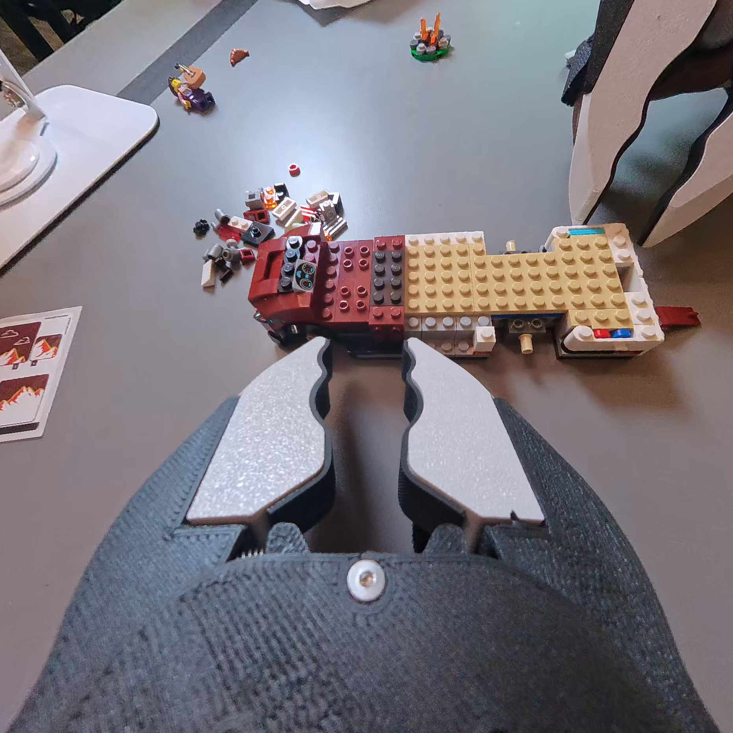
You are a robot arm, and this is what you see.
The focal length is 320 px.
From the camera's viewpoint, the farther of pixel (159, 338) and pixel (699, 678) is pixel (159, 338).
Of pixel (602, 721) and pixel (223, 39), the one in front from the camera's view is pixel (602, 721).
Measured point to point, pixel (699, 678) and pixel (100, 444) are 26.4 centimeters apart.
In the real scene, pixel (155, 715) and pixel (602, 721) are separated by 5.3 centimeters, point to point.
Out of pixel (155, 715) and pixel (100, 444), the one further from the camera is pixel (100, 444).
Pixel (5, 430) lies at roughly 17.6 centimeters from the camera.
A string stretched from pixel (5, 430) to pixel (159, 338) would measure 9.4 centimeters.
